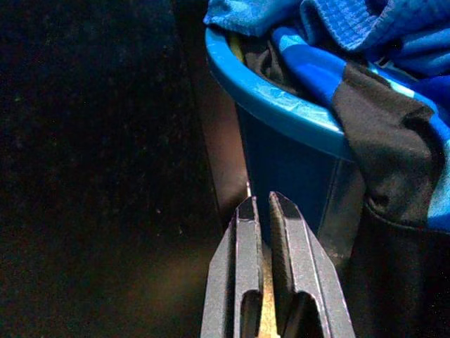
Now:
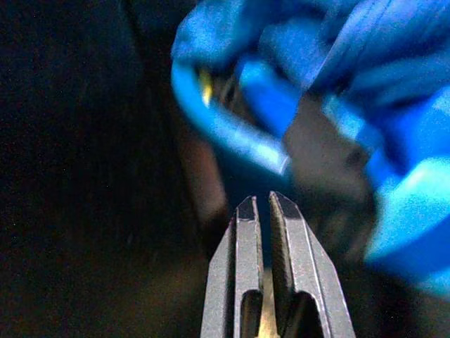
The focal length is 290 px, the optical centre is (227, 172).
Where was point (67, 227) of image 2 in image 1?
[106, 187]
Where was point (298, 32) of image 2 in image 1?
out of view
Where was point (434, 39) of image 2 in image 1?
out of view
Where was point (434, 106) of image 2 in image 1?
out of view
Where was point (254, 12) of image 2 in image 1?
out of view
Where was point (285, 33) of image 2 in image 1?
out of view
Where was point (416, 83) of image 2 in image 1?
out of view
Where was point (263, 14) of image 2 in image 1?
out of view
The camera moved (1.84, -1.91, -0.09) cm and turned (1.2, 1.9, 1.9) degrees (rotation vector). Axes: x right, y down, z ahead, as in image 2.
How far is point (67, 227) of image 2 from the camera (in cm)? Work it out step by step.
Same point in image 1: (106, 187)
Lens distortion: small
Corrected for the turn = (106, 187) rotated by (-1.2, -1.9, -1.9) degrees = (95, 198)
Parallax in y = 198 − 227 = -29 px
Pixels from centre = 198 − 172 = 26 px
Depth = (focal length × move down − pixels from centre × move ahead) ÷ parallax = (290 × (-1.91) − 26 × (-0.09)) ÷ (-29) = (-553.9 − (-2.34)) ÷ (-29) = -551.56 ÷ (-29) = 19.0 cm
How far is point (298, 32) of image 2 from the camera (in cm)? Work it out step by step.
Same point in image 1: out of view, so can't triangulate
Depth by eye ≈ 15.6 cm
